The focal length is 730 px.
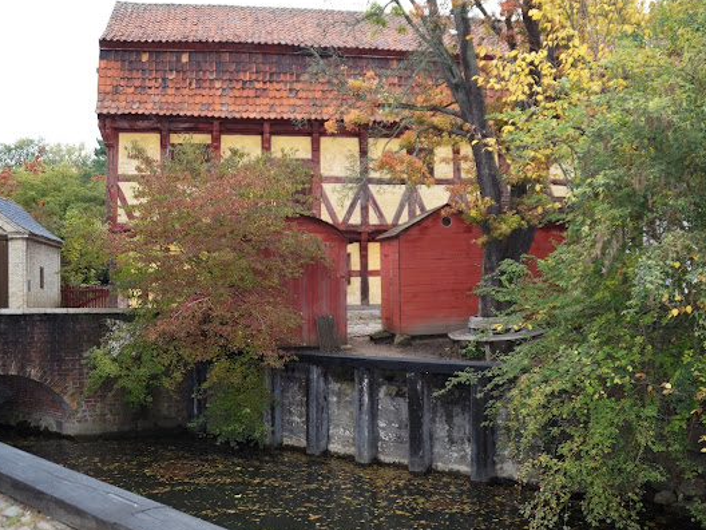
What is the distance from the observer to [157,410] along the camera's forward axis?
1470 centimetres

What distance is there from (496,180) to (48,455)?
30.8ft

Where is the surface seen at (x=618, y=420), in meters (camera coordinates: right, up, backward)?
(2.80, -1.64, -7.60)

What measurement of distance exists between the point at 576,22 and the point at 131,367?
33.1 feet

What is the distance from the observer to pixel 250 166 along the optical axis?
45.9 feet

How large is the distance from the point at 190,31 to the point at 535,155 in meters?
12.6

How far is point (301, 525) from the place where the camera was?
924 centimetres

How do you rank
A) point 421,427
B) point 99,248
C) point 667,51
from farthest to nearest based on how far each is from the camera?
point 99,248 > point 421,427 > point 667,51

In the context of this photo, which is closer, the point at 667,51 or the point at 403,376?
the point at 667,51

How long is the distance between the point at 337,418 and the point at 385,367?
5.08 ft

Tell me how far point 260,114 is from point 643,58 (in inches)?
483

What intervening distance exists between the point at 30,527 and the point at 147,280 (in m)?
8.93

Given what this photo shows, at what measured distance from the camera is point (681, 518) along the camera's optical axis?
345 inches

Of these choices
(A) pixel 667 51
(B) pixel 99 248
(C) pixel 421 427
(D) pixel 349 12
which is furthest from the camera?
(D) pixel 349 12

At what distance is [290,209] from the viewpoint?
13.2 meters

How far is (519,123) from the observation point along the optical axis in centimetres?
897

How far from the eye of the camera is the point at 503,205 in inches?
509

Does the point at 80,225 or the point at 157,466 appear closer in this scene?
the point at 157,466

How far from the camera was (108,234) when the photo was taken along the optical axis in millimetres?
13346

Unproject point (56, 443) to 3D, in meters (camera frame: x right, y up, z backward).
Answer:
(-5.66, -3.41, -14.05)

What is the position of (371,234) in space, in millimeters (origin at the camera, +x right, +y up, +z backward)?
(477, 791, -19141)

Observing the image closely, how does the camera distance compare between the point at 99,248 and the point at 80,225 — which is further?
the point at 80,225

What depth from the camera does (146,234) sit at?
506 inches
